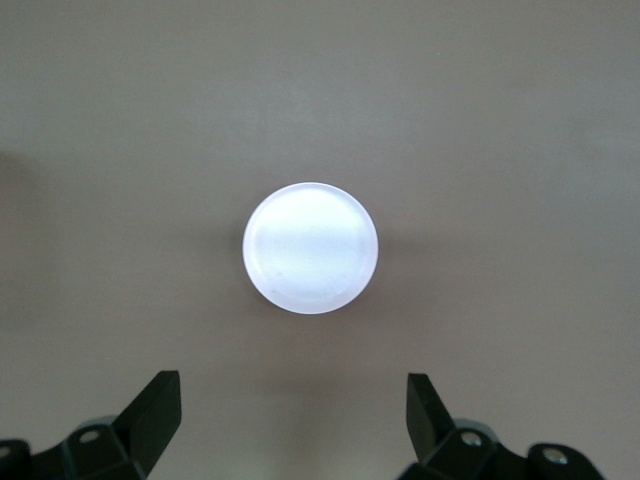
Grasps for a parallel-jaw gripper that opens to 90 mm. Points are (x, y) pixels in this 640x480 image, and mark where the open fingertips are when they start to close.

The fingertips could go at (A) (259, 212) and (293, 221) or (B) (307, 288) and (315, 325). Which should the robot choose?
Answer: B

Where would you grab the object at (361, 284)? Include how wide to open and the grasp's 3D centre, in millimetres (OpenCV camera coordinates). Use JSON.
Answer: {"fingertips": [[236, 218], [270, 229]], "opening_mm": 49, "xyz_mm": [-95, -24, 537]}

